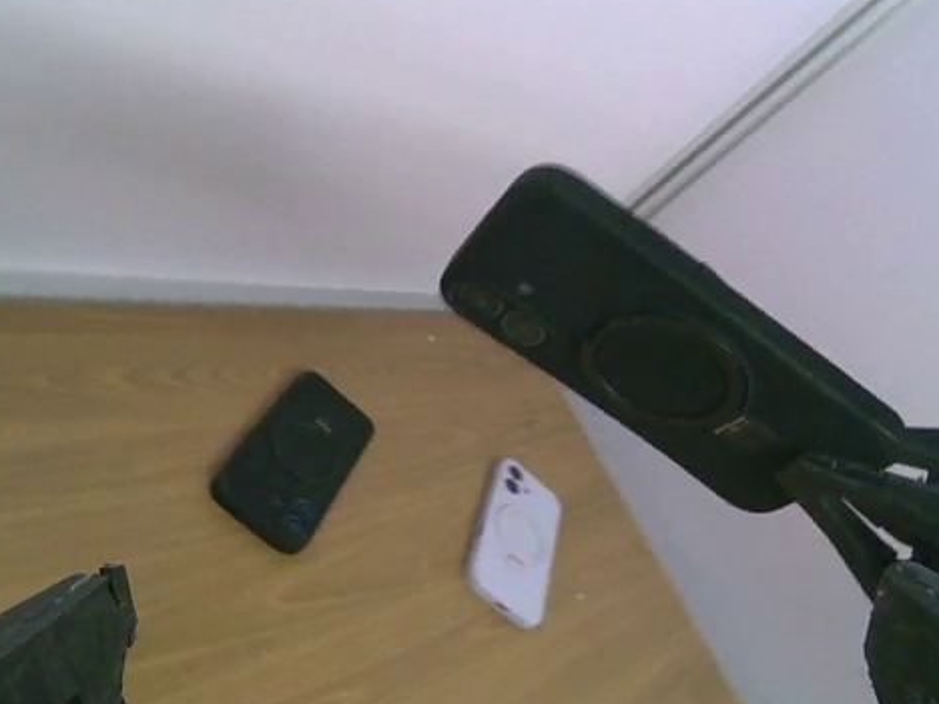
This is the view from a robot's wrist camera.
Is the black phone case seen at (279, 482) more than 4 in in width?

No.

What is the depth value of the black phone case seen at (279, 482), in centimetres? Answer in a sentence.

Measured from the camera, the black phone case seen at (279, 482) is 53.1 cm away.

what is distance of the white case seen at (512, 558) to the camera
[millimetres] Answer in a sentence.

The depth of the white case seen at (512, 558) is 651 mm.

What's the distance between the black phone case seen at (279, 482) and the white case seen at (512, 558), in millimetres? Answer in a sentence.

The actual distance between the black phone case seen at (279, 482) and the white case seen at (512, 558) is close to 218 mm.

